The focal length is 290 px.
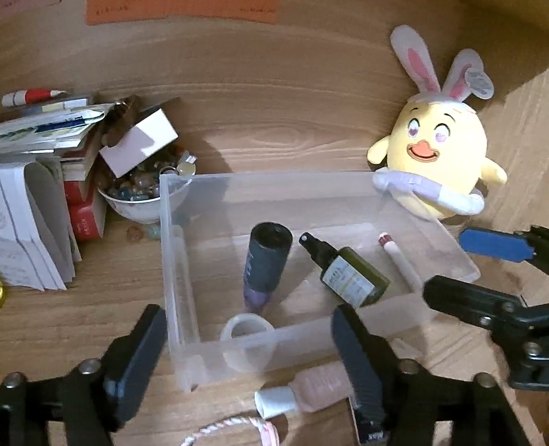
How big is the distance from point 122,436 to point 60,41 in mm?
367

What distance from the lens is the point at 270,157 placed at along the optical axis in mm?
393

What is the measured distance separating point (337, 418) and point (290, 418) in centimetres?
3.7

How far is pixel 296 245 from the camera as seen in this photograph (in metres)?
0.309

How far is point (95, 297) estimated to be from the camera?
0.216m

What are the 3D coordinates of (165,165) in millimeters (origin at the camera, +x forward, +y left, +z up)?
(282, 113, 62)

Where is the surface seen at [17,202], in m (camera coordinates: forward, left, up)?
(0.140, 0.177, 0.017)

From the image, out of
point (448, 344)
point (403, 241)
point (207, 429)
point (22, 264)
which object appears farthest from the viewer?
point (403, 241)

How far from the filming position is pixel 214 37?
0.265m

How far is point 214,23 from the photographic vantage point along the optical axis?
0.254 metres

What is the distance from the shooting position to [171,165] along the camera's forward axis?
28.4cm

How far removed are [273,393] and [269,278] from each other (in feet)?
0.263

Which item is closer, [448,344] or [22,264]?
[22,264]

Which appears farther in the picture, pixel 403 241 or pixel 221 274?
pixel 403 241

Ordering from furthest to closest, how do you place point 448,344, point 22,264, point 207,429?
point 448,344 → point 22,264 → point 207,429

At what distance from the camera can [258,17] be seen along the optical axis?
26.4cm

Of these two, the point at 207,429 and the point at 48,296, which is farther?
the point at 48,296

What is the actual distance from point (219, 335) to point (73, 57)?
0.317 meters

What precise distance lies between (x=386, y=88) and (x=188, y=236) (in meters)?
0.349

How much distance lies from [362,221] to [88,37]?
0.389 m

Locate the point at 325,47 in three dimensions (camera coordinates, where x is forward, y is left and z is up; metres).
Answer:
(0.312, -0.069, 0.222)

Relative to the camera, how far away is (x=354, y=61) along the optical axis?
336 millimetres

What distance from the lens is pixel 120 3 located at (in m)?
0.199
